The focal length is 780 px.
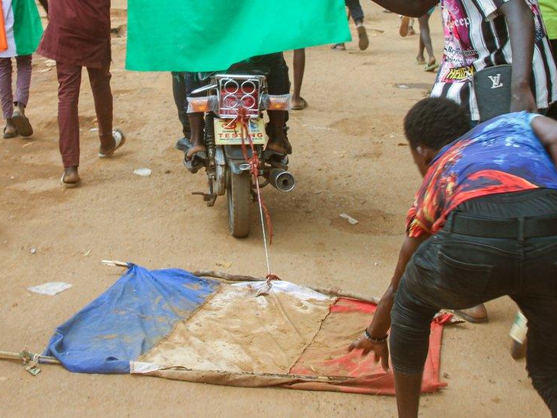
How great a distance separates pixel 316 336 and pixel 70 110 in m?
3.40

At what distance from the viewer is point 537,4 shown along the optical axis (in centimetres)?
358

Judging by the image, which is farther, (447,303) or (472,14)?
(472,14)

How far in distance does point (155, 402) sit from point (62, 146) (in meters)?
3.53

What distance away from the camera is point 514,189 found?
7.29 ft

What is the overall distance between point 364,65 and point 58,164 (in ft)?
17.6

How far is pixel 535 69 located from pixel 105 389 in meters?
2.35

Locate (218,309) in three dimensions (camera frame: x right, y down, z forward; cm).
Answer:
(-31, 52, 406)

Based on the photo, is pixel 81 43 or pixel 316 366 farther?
pixel 81 43

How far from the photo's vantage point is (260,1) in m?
5.13

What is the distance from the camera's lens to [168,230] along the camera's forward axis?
5343mm

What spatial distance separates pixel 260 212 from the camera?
5003mm

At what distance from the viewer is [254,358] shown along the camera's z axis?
3583 mm

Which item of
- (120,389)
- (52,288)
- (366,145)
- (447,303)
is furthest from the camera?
(366,145)

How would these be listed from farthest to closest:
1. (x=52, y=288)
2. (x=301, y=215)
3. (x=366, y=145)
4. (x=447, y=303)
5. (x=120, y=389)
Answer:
1. (x=366, y=145)
2. (x=301, y=215)
3. (x=52, y=288)
4. (x=120, y=389)
5. (x=447, y=303)

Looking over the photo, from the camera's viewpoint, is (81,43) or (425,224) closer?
(425,224)

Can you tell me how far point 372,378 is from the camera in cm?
330

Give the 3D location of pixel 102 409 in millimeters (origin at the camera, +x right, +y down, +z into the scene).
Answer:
(-730, 829, 3230)

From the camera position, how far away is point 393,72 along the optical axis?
34.2 ft

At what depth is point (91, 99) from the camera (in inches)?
359

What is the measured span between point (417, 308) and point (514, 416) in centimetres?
100

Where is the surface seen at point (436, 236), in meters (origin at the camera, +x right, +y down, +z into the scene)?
(0.47, 0.08, 2.32)

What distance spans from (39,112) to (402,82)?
441 cm
